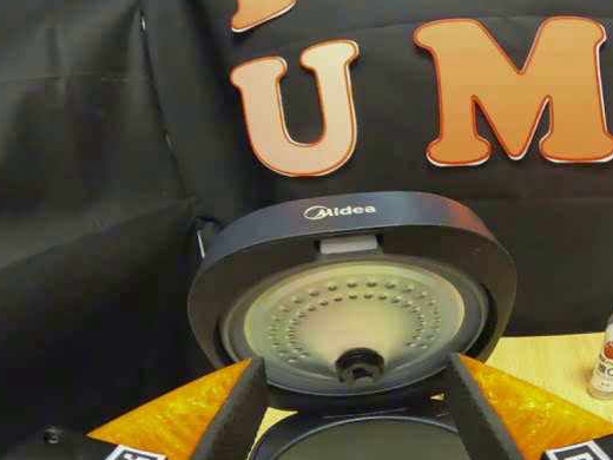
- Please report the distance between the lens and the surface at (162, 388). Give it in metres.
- Approx. 0.903 m
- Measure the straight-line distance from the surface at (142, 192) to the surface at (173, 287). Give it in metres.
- Approx. 0.301 m
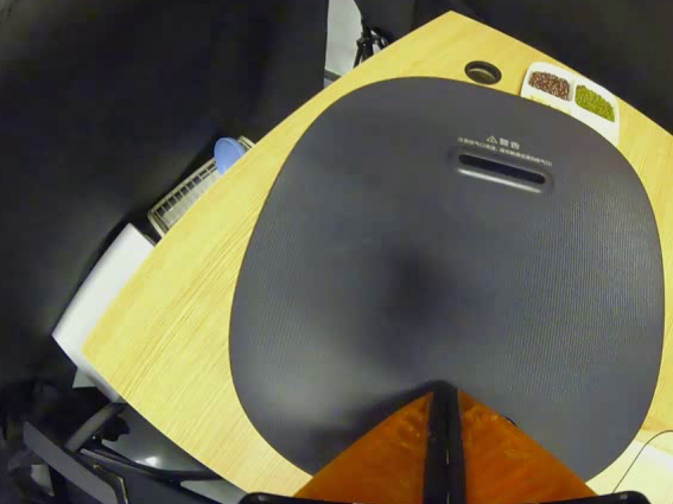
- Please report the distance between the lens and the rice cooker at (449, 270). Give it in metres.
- Approx. 0.151 m
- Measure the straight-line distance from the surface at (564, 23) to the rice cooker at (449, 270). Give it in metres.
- Approx. 0.661 m
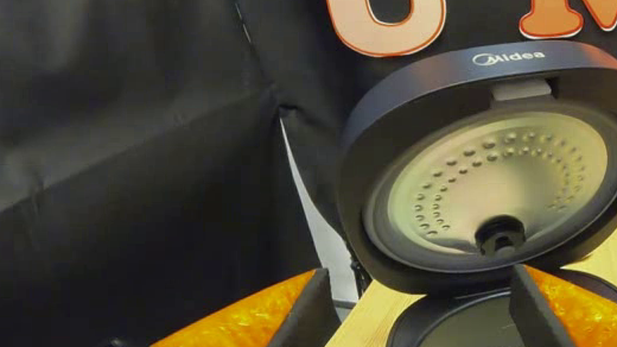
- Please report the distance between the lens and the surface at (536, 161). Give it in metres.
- Approx. 0.219 m
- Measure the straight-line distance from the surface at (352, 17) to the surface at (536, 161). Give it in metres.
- Approx. 0.719 m
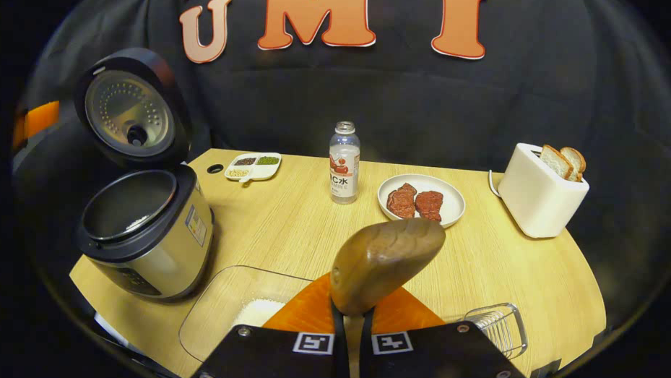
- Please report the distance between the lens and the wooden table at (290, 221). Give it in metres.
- Approx. 0.480 m
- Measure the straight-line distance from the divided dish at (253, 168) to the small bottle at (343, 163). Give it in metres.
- Approx. 0.334 m
